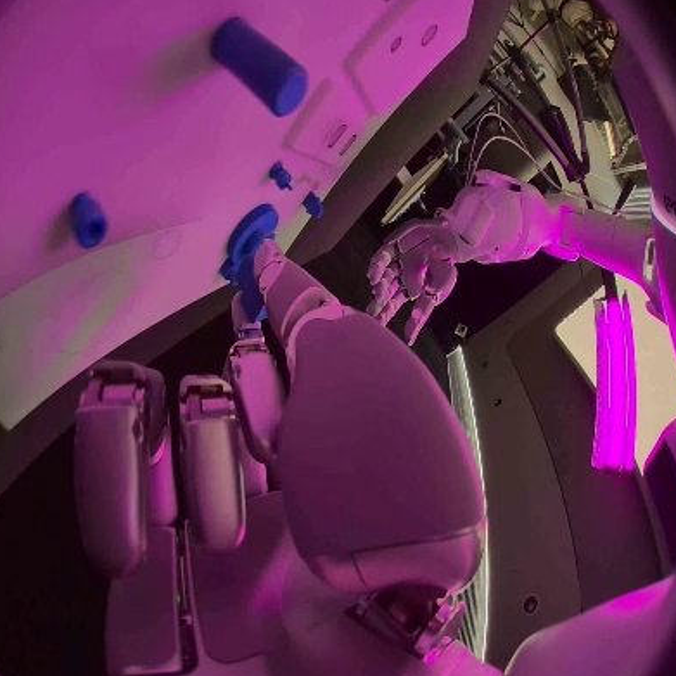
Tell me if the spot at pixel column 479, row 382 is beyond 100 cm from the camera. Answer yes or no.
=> Yes
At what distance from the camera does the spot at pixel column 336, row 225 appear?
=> About 55.0 cm
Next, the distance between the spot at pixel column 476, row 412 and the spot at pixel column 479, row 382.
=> About 30.0 cm
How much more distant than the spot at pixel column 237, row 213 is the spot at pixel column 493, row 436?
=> About 136.2 cm
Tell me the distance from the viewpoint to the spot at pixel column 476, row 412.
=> About 183.4 cm
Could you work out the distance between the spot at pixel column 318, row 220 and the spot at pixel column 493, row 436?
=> About 185.2 cm
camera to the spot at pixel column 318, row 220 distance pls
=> About 40.4 cm
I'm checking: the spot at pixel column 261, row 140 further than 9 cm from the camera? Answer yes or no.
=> Yes
